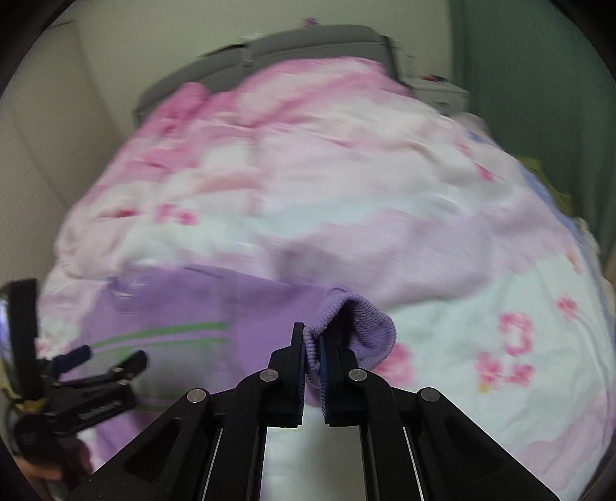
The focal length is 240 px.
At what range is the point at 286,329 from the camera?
0.256 m

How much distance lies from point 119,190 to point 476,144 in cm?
77.1

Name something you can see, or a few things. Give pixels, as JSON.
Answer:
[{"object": "green curtain", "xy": [539, 96]}, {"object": "grey headboard", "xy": [308, 42]}]

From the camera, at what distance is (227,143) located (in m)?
0.448

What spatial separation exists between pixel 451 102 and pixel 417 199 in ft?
5.579

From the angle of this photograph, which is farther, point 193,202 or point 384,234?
point 193,202

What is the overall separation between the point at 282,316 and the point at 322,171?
0.210m

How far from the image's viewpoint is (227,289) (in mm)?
264

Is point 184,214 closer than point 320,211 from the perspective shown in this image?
No

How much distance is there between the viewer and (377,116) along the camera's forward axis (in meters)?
0.395

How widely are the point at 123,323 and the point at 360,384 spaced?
378 millimetres

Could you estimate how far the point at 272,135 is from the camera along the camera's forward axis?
17.75 inches

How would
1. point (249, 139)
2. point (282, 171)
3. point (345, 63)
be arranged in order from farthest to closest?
point (345, 63) > point (249, 139) > point (282, 171)

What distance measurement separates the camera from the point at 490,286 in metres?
0.238

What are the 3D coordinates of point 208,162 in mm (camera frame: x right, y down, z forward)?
(-211, -209, 422)

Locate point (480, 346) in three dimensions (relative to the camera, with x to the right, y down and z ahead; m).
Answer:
(0.202, 0.098, 0.218)

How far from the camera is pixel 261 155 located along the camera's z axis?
396 millimetres

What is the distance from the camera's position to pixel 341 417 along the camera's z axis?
62 millimetres
